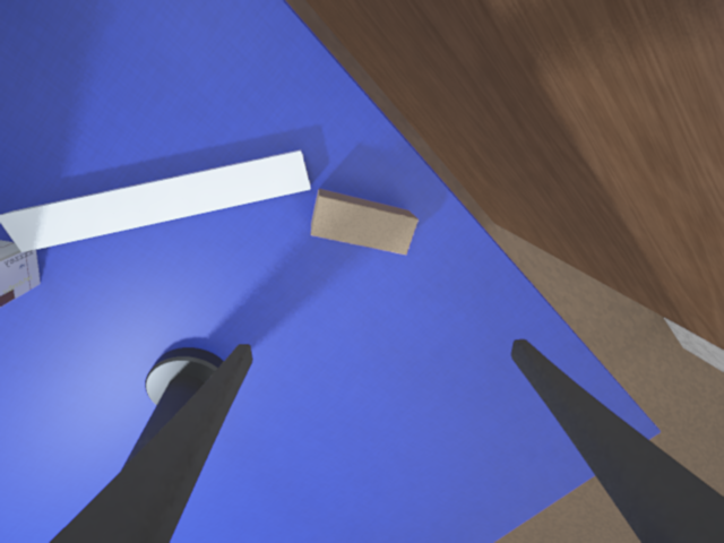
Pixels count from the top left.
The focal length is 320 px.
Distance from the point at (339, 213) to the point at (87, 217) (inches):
8.7
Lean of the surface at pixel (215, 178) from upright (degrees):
90
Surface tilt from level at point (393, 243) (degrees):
0
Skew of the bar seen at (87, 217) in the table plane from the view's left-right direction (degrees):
11
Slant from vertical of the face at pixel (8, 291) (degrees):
0
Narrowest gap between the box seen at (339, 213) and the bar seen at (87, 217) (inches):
0.3
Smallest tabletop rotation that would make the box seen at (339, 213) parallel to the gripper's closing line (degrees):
15
